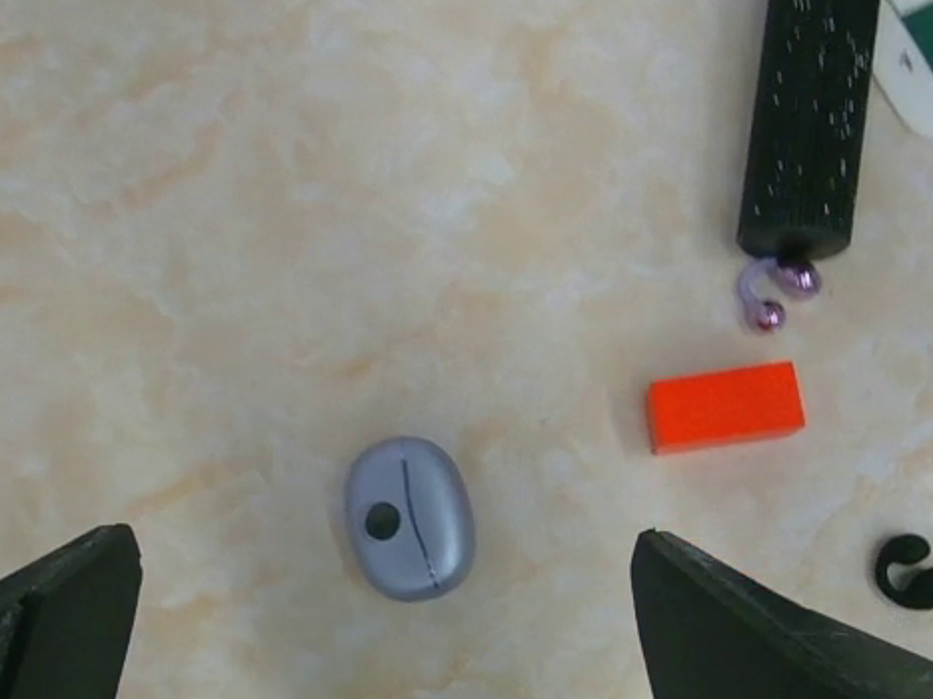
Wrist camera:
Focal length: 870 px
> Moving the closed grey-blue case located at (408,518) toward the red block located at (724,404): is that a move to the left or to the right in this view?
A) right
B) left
A)
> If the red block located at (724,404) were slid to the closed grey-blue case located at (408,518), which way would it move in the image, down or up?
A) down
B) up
A)
